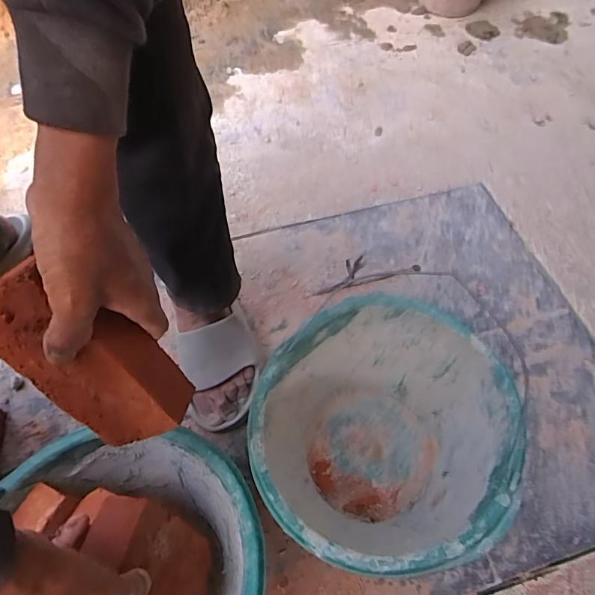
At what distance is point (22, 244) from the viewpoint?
2.444 feet

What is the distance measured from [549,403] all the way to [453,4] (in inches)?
39.49

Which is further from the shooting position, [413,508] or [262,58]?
[262,58]

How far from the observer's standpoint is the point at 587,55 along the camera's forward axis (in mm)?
1085

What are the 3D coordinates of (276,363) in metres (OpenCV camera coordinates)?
(-0.023, 0.070, 0.472)

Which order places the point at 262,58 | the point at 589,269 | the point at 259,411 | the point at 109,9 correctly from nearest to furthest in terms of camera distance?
1. the point at 109,9
2. the point at 259,411
3. the point at 589,269
4. the point at 262,58

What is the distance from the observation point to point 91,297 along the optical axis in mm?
268

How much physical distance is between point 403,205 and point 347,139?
0.708 feet

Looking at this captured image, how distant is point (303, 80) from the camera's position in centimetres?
102.7

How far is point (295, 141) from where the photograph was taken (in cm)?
91.9

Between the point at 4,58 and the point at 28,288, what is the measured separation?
3.673 ft

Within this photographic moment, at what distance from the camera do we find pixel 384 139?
36.13 inches

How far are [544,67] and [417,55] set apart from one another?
285mm

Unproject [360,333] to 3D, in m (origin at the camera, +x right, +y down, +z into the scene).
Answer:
(0.078, 0.045, 0.547)

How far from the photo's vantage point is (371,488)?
561 millimetres

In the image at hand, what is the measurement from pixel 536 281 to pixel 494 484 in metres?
0.427

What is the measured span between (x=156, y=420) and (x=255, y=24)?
112.2cm

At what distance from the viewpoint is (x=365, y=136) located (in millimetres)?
930

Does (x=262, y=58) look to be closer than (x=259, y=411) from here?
No

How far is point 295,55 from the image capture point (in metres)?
1.075

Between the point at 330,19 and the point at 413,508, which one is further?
the point at 330,19

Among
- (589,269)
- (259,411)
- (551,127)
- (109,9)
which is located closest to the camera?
(109,9)

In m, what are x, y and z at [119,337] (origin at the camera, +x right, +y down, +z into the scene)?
(-0.129, 0.029, 0.321)
